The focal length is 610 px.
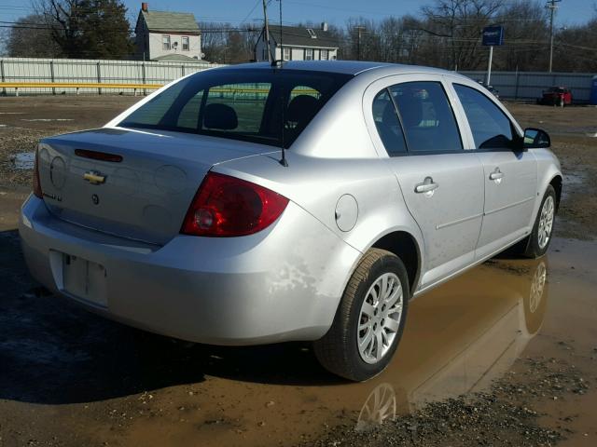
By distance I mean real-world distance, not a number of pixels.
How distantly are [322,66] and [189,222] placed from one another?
1607 mm

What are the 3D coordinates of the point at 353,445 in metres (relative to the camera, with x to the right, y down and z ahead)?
(0.25, 1.00, 2.74)

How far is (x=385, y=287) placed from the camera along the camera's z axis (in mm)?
3322

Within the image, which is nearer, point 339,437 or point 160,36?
point 339,437

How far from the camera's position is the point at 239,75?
4.00 m

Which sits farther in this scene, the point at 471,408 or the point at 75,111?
the point at 75,111

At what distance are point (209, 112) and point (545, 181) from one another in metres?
3.13

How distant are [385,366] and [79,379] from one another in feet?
5.52

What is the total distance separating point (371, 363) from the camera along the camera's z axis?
3.33 metres

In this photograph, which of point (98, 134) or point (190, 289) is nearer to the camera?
point (190, 289)

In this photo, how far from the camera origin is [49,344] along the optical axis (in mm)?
3701

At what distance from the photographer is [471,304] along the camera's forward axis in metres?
4.66

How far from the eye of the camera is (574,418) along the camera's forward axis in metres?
3.05

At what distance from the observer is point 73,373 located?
3.34 m

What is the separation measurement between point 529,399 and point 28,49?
7479 centimetres

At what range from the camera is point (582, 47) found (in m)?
74.6

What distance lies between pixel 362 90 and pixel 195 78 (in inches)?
54.6

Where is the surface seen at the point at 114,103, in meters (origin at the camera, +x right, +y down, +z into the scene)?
(-9.24, -6.01, 30.55)

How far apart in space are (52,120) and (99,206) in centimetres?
1762

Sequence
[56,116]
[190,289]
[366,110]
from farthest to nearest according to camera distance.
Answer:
1. [56,116]
2. [366,110]
3. [190,289]

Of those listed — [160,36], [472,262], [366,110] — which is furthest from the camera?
[160,36]

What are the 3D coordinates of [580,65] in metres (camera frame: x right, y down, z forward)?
(34.71, -19.45, 74.94)

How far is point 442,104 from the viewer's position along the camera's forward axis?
4.12 m
